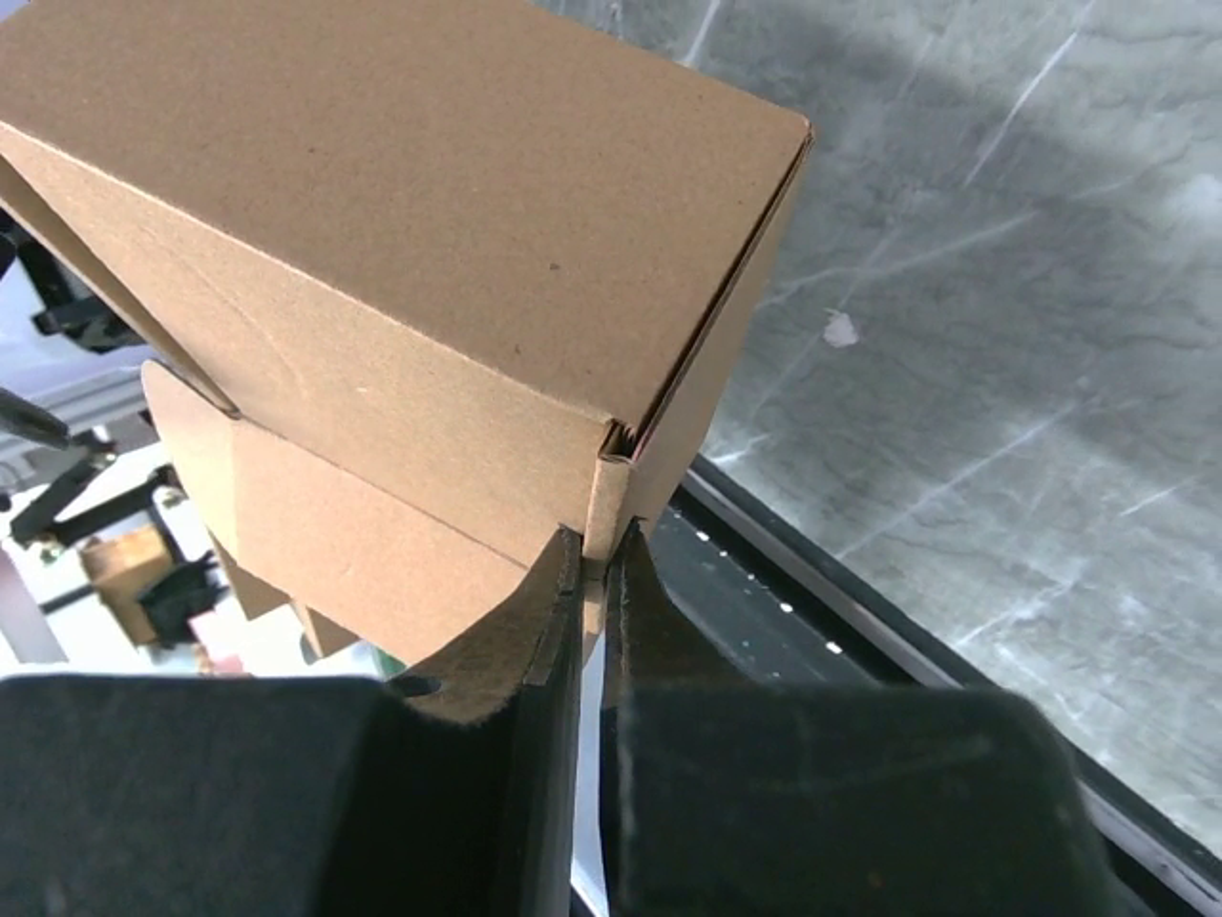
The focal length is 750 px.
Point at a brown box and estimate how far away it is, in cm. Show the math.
Position in the image: (125, 564)
Endpoints: (103, 601), (173, 565)
Span in pixels = √((173 - 103)² + (601 - 565)²) = 79 px
True span ≈ 27.1 cm
Distance = focal length × true span / span in pixels = 750 × 27.1 / 79 = 257.3 cm
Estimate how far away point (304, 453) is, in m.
0.185
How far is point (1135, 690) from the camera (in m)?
0.172
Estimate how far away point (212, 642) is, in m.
2.470
